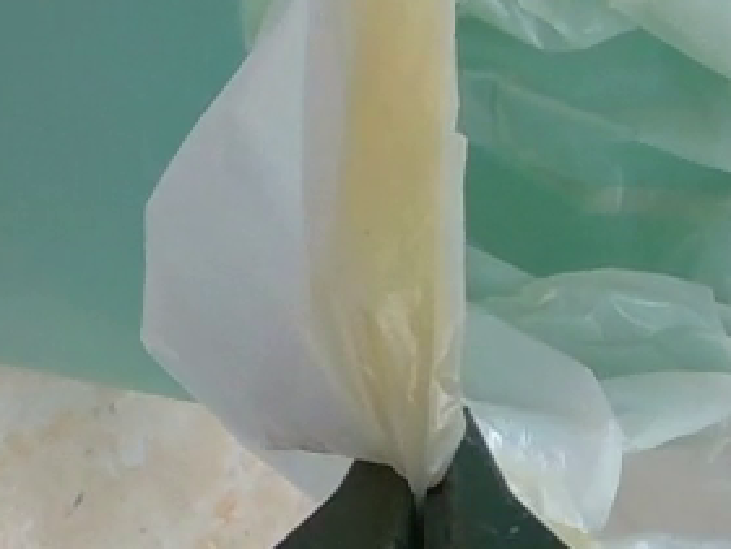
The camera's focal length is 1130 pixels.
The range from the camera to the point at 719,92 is 29.5 centimetres.
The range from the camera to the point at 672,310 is 28.5 centimetres.
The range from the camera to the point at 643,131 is 29.8 centimetres.
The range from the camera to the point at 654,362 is 28.0 centimetres.
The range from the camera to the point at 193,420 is 49.5 centimetres.
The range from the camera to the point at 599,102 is 29.8 centimetres.
